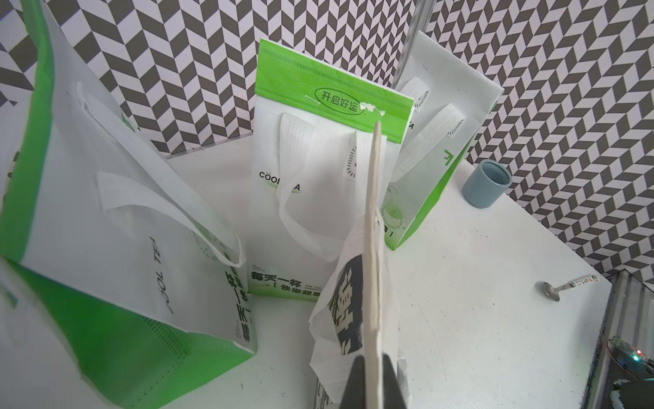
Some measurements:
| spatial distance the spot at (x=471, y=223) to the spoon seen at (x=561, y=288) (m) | 0.19 |
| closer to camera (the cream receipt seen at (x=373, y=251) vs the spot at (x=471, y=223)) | cream receipt seen at (x=373, y=251) |
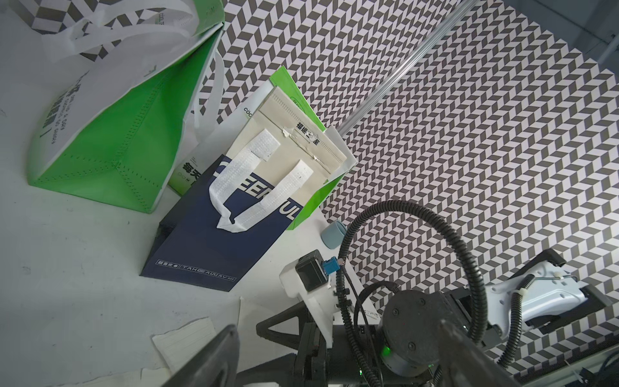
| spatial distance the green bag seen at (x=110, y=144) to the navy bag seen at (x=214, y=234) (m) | 0.15 |
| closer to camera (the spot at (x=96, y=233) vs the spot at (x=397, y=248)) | spot at (x=96, y=233) |
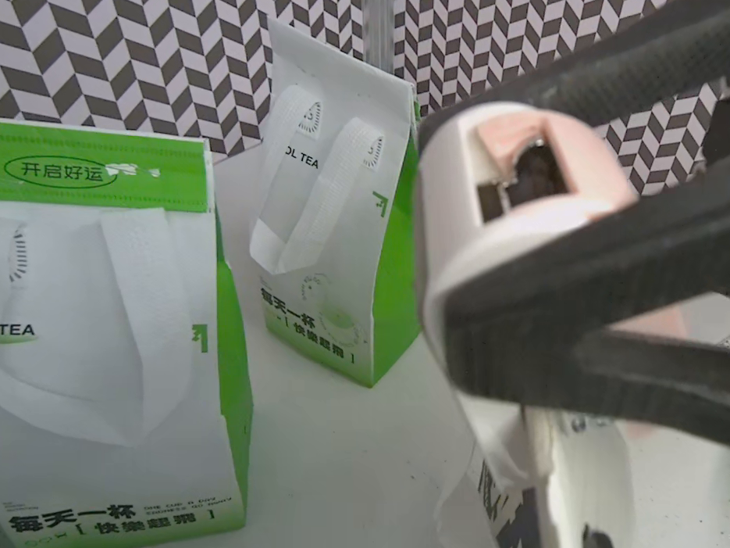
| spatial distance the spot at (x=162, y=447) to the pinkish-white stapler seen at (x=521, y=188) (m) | 0.34 |
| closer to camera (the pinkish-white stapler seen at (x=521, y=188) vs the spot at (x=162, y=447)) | pinkish-white stapler seen at (x=521, y=188) |
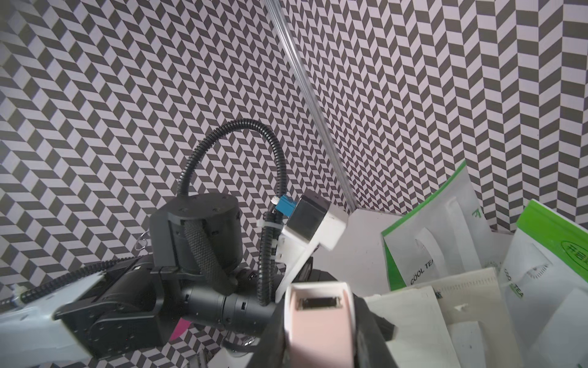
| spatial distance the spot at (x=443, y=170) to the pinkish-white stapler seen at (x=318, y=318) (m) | 0.58 |
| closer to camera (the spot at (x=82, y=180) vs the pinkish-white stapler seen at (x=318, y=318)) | pinkish-white stapler seen at (x=318, y=318) |
